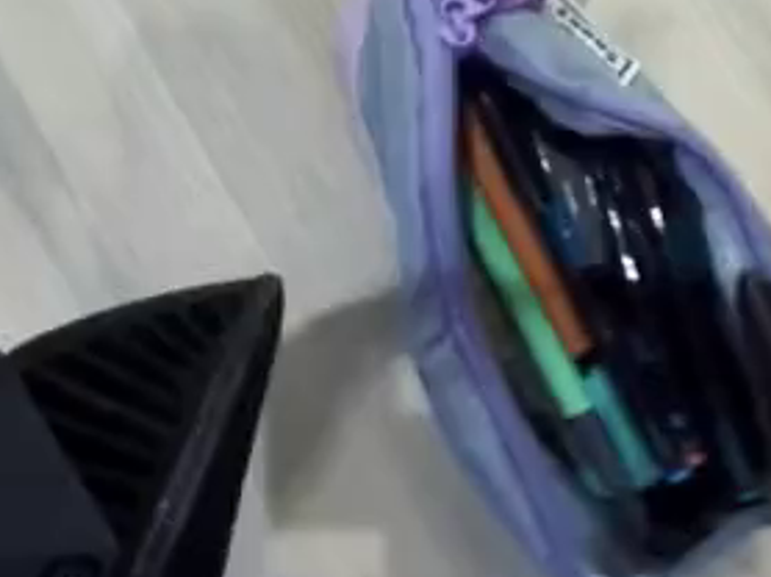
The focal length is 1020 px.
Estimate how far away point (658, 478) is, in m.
0.294
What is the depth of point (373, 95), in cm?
30.7
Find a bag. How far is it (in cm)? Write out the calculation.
Pixel: (475, 48)
Edges: (411, 353), (718, 159)
Apparent span = √((718 − 411)² + (353 − 159)²) = 363 px
True span ≈ 9.7 cm
Distance = focal length × true span / apparent span = 1020 × 9.7 / 363 = 27.3 cm
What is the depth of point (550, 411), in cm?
29.8
